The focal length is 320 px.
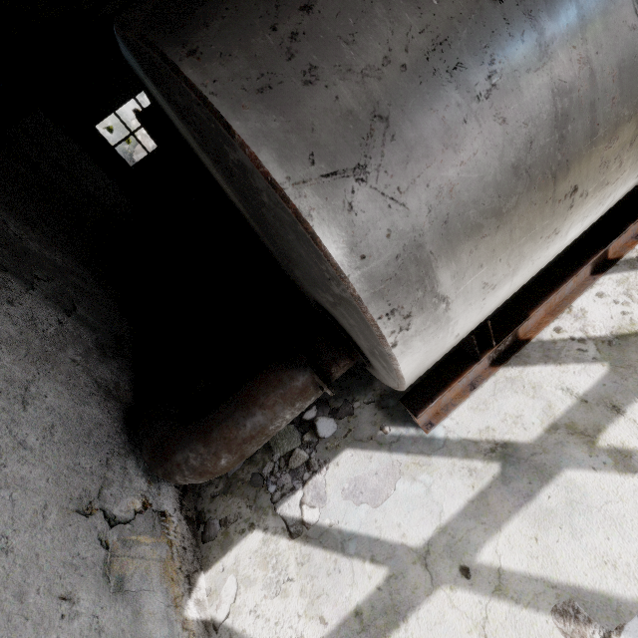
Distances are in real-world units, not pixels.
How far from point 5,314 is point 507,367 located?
5.49 m

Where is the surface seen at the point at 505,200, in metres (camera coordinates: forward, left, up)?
(1.74, -1.02, 0.64)

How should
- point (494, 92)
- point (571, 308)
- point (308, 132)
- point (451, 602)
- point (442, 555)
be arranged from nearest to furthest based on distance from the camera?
point (308, 132) → point (494, 92) → point (451, 602) → point (442, 555) → point (571, 308)

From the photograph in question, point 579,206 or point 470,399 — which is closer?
point 579,206

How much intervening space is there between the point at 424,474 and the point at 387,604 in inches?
40.1

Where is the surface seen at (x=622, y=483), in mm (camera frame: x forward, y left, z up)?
(2285, -2174, -1182)

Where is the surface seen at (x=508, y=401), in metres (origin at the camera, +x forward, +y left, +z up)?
(3.01, -1.79, -0.77)

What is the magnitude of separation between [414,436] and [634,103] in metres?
2.93

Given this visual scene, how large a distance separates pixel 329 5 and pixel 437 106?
2.13ft

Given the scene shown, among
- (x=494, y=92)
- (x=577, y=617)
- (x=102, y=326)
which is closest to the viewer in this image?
(x=494, y=92)

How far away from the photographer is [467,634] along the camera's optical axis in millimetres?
2180

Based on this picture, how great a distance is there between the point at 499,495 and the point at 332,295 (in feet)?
7.05

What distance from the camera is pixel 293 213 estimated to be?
145 centimetres

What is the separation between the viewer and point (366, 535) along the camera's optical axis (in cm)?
286

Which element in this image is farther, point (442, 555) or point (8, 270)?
point (8, 270)

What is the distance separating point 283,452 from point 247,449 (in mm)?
994

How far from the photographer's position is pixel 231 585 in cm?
314

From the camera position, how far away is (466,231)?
1711 millimetres

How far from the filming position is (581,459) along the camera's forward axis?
2482mm

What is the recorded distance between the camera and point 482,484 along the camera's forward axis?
8.80ft

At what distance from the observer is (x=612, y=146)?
194 centimetres

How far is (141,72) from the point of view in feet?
7.34

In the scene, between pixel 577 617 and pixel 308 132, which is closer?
pixel 308 132
